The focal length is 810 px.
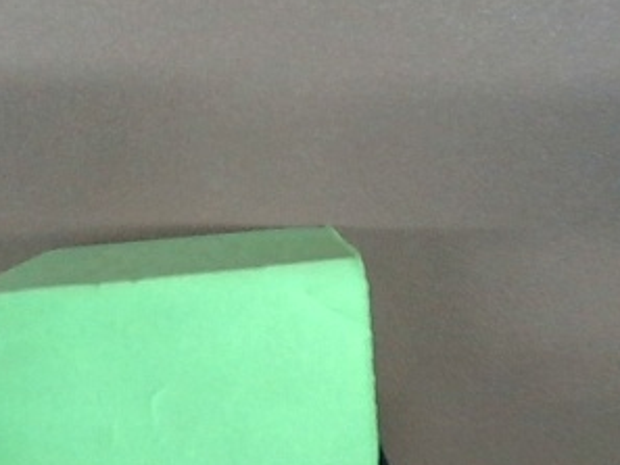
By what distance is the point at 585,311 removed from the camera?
18.1 centimetres

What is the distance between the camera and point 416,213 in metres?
0.17

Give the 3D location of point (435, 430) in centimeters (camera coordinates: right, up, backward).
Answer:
(2.7, -4.4, -18.6)

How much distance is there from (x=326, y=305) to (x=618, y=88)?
0.09 m

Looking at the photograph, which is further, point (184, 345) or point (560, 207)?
point (560, 207)

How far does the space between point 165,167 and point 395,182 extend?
48mm

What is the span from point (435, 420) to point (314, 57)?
85mm

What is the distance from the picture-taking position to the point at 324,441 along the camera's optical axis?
0.369ft

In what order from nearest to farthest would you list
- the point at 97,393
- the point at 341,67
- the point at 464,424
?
1. the point at 97,393
2. the point at 341,67
3. the point at 464,424

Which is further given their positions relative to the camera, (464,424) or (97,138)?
(464,424)

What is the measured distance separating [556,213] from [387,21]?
5.4 cm

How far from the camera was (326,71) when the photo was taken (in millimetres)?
163

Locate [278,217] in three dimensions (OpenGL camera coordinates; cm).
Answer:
(-0.7, 0.3, -17.1)

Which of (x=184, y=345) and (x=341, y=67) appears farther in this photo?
(x=341, y=67)

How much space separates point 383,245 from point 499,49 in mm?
47

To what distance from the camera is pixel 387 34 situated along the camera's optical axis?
0.16m

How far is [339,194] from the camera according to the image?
170mm

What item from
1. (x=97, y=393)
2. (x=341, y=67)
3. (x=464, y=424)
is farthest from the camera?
(x=464, y=424)

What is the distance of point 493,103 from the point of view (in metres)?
0.17

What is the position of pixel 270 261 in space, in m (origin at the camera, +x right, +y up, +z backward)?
(-0.006, -0.004, -0.113)

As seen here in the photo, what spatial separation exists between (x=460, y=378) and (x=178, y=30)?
0.317 ft

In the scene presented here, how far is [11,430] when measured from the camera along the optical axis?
0.11 metres

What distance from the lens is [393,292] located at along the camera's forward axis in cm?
17.7
